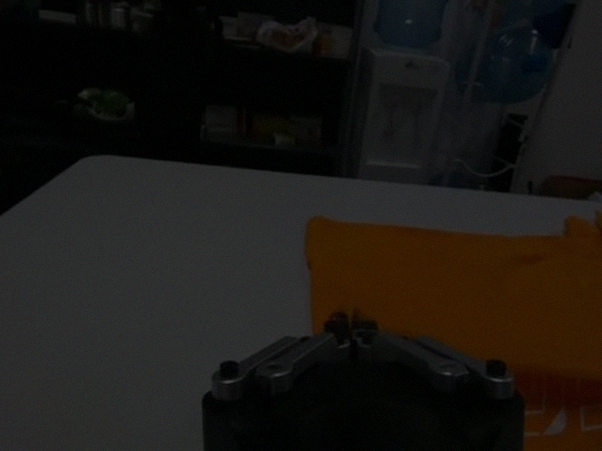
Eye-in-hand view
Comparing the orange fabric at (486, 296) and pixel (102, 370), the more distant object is the orange fabric at (486, 296).
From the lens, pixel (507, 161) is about 1838 millimeters away.
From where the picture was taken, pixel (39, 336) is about 296 millimeters away.
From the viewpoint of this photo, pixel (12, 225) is 420 millimeters away.
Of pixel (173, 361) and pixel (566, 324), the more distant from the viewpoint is pixel (566, 324).
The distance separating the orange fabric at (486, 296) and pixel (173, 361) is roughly 278 millimeters.
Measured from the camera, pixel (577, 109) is 1947 millimeters away.
